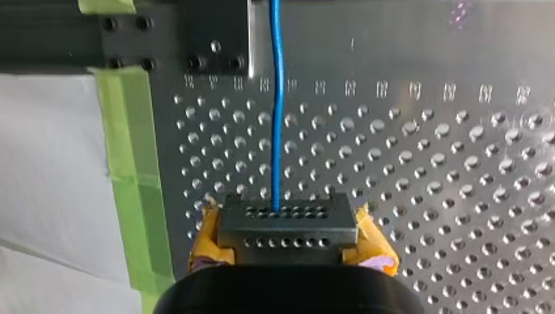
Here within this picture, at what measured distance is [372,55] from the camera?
24.8 centimetres

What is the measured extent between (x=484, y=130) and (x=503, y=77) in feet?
0.105

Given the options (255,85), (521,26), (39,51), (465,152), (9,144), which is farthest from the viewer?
(9,144)

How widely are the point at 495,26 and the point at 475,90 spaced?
37 mm

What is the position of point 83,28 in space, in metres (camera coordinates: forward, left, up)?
(0.311, 0.154, 0.110)

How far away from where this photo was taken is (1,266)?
45.5 cm

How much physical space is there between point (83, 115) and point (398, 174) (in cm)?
26.1

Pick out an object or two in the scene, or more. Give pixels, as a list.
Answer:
- blue cable (279, 110)

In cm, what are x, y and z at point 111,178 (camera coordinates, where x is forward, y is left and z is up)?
(34.9, 14.8, -0.9)

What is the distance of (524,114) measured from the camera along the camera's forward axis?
0.233 metres

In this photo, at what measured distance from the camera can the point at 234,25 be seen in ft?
0.866

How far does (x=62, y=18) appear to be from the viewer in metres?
0.314

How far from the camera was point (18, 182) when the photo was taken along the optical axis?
0.393 meters

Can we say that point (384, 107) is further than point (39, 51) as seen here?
No

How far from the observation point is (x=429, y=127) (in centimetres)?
25.2

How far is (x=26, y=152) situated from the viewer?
0.374 meters

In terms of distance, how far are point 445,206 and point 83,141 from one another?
29.9 cm

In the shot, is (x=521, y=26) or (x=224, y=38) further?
(x=224, y=38)
